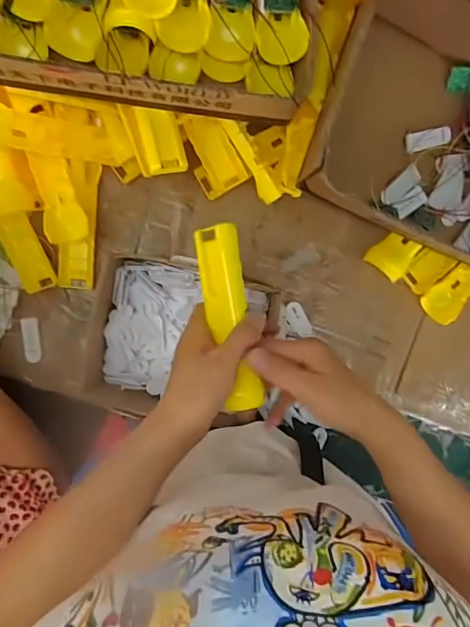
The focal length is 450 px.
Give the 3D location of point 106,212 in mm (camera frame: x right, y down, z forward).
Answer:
(-163, -129, 571)

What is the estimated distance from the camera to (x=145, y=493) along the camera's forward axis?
32.2cm

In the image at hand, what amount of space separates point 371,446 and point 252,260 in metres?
0.289

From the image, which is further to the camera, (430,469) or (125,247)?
(125,247)

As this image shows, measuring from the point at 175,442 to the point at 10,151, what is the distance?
15.16 inches

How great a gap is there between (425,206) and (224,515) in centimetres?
40.6

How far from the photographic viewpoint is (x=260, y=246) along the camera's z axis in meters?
0.581

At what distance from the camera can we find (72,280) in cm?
56.9

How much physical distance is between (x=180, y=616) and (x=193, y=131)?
1.584 ft

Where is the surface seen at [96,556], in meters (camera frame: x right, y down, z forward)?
(-0.091, 0.161, 0.297)

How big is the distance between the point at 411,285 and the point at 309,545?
42.3cm

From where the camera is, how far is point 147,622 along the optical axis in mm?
194

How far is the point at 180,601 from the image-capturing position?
203 millimetres

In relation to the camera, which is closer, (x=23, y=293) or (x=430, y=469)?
(x=430, y=469)

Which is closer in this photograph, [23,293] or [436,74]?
[436,74]

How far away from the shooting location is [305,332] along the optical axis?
58.7 centimetres

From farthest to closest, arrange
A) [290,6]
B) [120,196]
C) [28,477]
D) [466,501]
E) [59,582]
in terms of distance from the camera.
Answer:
[120,196], [28,477], [290,6], [466,501], [59,582]

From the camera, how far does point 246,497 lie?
0.333 metres

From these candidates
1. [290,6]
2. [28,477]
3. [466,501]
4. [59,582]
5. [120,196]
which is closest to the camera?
[59,582]

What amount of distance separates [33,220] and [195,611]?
47.5cm

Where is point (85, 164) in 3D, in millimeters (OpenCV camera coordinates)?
(-182, -181, 544)

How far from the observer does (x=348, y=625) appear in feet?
0.666

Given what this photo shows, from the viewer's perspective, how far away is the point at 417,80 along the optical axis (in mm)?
490
